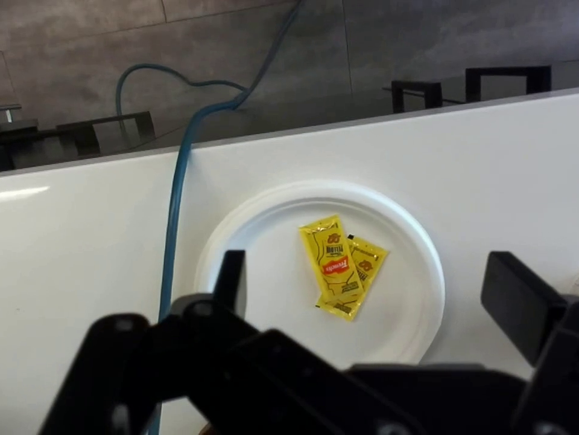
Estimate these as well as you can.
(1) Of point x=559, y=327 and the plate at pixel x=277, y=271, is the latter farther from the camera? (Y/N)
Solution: Y
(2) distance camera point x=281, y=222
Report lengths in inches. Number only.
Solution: 15.7
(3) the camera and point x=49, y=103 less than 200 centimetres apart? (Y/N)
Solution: Y
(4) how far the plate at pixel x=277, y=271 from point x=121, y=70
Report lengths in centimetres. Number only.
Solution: 102.8
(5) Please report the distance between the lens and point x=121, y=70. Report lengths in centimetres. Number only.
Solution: 121.8
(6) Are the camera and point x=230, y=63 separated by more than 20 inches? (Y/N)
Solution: Y
